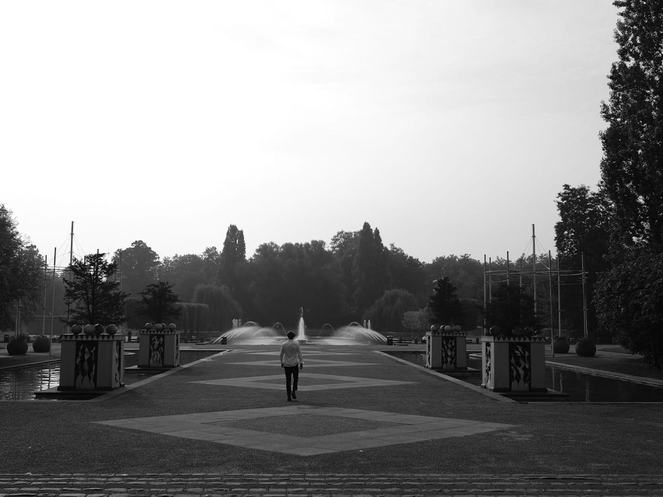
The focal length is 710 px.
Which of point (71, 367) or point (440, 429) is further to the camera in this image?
point (71, 367)

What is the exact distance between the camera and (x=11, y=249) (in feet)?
132

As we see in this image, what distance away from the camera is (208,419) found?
1136cm

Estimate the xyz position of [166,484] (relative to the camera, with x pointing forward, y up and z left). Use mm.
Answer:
(6650, -2208, 1538)

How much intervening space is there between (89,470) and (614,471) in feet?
17.8

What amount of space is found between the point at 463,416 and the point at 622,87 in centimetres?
2000

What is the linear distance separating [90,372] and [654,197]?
20.9 meters

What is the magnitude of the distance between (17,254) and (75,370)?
104 feet

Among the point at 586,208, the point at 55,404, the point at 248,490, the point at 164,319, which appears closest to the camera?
the point at 248,490

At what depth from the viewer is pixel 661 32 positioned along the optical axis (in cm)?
2635

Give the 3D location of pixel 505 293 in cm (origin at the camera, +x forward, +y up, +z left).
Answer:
(2539, -158, -612)

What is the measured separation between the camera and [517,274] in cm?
4880

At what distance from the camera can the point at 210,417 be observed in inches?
459

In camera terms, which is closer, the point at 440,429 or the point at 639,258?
the point at 440,429

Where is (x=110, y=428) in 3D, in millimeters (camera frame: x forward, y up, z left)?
(10325, -2617, 3208)

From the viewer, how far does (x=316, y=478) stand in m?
7.01

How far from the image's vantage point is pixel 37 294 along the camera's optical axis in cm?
4356

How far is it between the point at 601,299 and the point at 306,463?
23.6 metres

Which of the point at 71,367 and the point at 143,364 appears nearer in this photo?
the point at 71,367

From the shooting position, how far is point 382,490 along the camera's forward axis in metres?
6.53

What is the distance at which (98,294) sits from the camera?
3064 cm

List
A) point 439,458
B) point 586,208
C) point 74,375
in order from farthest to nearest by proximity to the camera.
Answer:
point 586,208 → point 74,375 → point 439,458

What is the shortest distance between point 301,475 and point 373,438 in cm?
260
